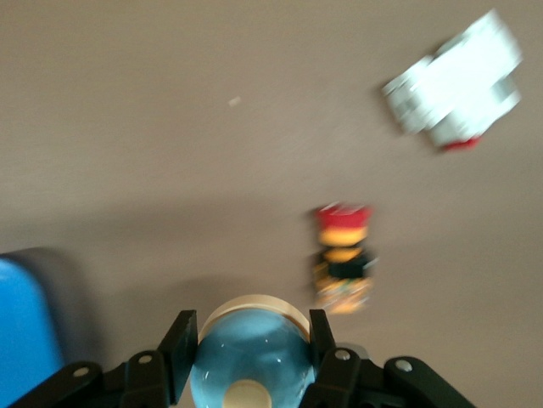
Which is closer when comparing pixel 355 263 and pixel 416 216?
pixel 355 263

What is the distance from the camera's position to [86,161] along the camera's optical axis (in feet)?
0.814

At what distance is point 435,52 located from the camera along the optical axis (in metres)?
0.263

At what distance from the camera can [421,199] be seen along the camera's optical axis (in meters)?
0.272

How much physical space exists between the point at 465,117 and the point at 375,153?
67 millimetres

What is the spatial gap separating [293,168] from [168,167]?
0.097m

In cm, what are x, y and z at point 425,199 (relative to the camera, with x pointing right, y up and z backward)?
(12.6, 0.5, -27.2)

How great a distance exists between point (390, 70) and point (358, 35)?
1.49 inches

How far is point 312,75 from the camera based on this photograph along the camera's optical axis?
0.257 m

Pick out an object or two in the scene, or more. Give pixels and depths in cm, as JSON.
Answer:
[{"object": "bell", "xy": [249, 357], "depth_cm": 13.3}]

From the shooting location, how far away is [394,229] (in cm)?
27.2

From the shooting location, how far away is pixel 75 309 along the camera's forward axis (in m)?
0.255

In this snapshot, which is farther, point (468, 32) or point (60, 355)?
point (60, 355)

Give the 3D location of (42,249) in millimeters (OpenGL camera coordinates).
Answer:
(-177, -34, -250)

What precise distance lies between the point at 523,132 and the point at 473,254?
0.366ft

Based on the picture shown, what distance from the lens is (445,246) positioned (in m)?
0.276

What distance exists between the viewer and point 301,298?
269mm
